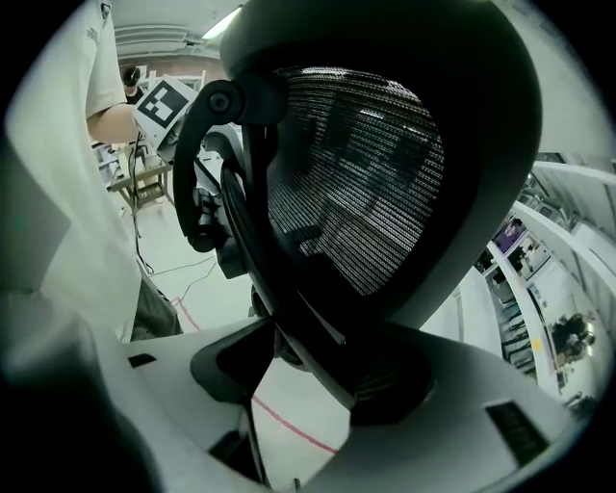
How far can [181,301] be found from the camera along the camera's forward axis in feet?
2.85

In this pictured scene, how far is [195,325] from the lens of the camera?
2.626 feet

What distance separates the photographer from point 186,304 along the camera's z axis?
34.21 inches
